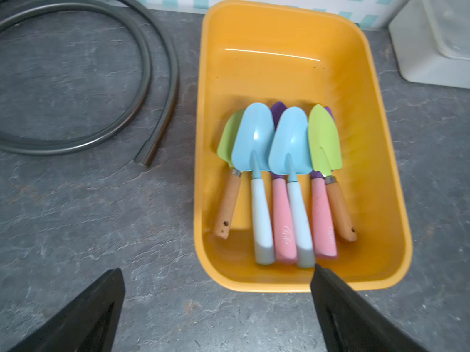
What left-right and up-down translation of the end effector aligns it with the coiled grey hose at (147, 72), leaving depth alone, in inches? Round it. Write numbers in words.
Four inches left, then three inches up.
How far ahead of the fingertips is the coiled grey hose at (147, 72), measured along the gripper's pointing direction, in inches? Round it. Write numbers in words.
Eleven inches.
